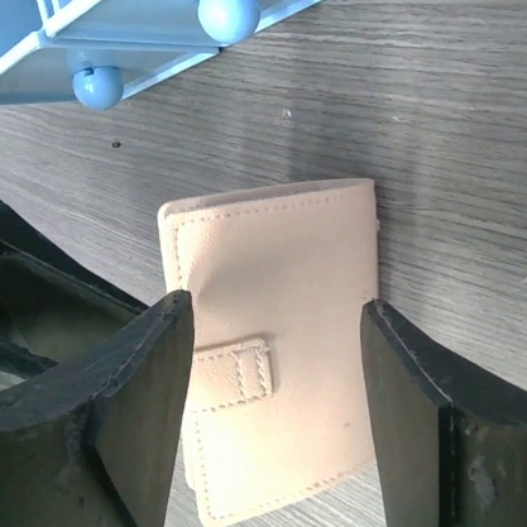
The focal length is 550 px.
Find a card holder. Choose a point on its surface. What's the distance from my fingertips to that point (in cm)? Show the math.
Where the fingertips would meet: at (276, 305), depth ≈ 14.9 cm
Card holder: at (267, 248), depth ≈ 16.4 cm
Forward = object depth - fingertip depth = 16.4 - 14.9 = 1.5 cm
Right of the fingertips ≈ -0.3 cm
Down from the fingertips ≈ -1.5 cm
Distance = √(forward² + right² + down²) = √(1.5² + (-0.3)² + (-1.5)²) = 2.1 cm
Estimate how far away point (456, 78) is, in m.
0.168
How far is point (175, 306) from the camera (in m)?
0.128
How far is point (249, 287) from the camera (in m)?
0.164
